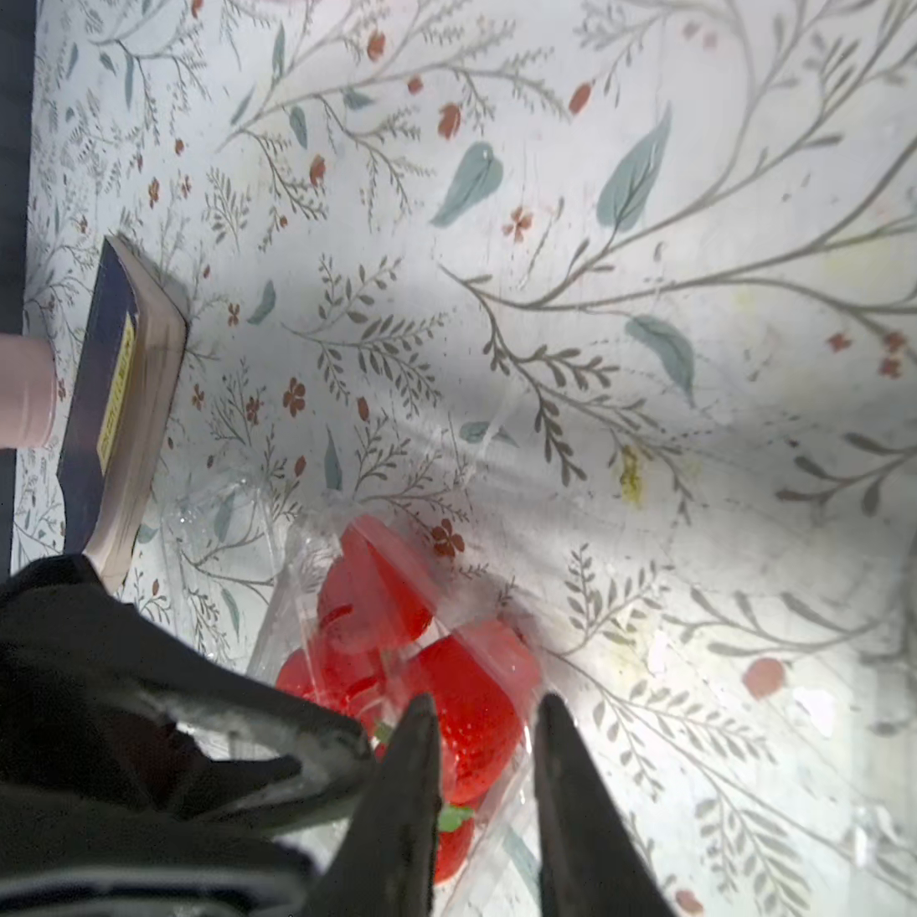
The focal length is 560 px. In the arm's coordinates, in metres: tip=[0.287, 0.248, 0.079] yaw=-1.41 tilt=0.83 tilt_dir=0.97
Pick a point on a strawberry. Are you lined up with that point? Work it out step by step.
Strawberry: at (478, 719)
Going straight down, the gripper lands at: (656, 627)
Offset right in the image ~ -0.036 m
Offset up in the image ~ -0.023 m
Image right, in the arm's axes = (cos(yaw), sin(yaw)) = (cos(-1.41), sin(-1.41)) = (0.160, -0.987)
Image up, in the arm's axes = (-sin(yaw), cos(yaw)) = (0.987, 0.160)
Move = offset right * image right + offset up * image up = -0.036 * (0.160, -0.987) + (-0.023) * (0.987, 0.160) = (-0.028, 0.032) m
Target = tip + move = (0.287, 0.248) + (-0.028, 0.032) = (0.259, 0.280) m
Length of the move = sqrt((-0.028)**2 + 0.032**2) = 0.043 m
Lined up (within 0.02 m)? 0.043 >= 0.02, so no
